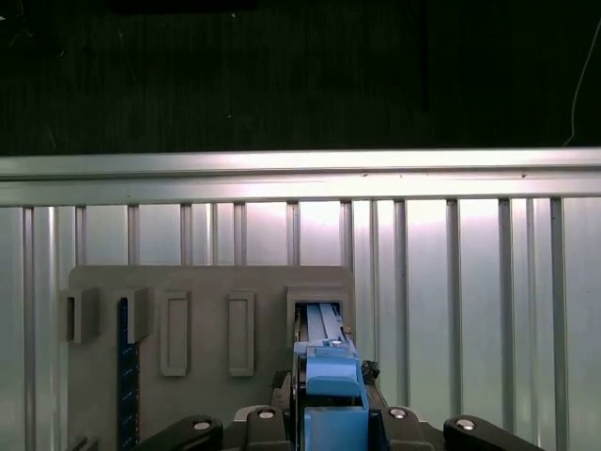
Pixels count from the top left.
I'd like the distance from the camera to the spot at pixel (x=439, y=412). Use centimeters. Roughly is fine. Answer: The camera is 28 cm from the spot at pixel (x=439, y=412).
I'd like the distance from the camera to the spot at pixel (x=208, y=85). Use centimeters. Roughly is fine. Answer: The camera is 106 cm from the spot at pixel (x=208, y=85).
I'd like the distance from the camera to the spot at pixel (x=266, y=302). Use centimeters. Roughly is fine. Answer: The camera is 27 cm from the spot at pixel (x=266, y=302).
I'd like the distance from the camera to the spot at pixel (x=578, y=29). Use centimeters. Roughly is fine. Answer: The camera is 111 cm from the spot at pixel (x=578, y=29).
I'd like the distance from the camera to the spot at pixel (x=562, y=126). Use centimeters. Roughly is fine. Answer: The camera is 108 cm from the spot at pixel (x=562, y=126).
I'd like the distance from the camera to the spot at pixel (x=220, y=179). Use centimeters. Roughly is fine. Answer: The camera is 28 cm from the spot at pixel (x=220, y=179).
